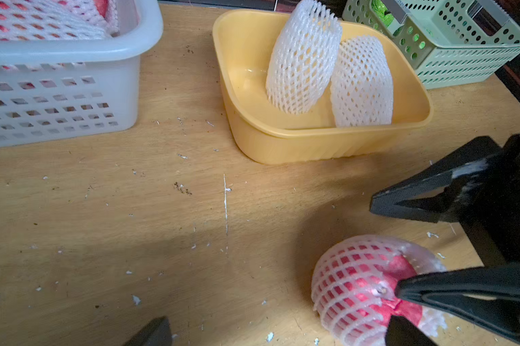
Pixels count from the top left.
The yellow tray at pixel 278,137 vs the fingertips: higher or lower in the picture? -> higher
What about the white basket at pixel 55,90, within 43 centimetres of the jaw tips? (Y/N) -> Y
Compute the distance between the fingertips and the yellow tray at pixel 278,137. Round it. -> 14 centimetres
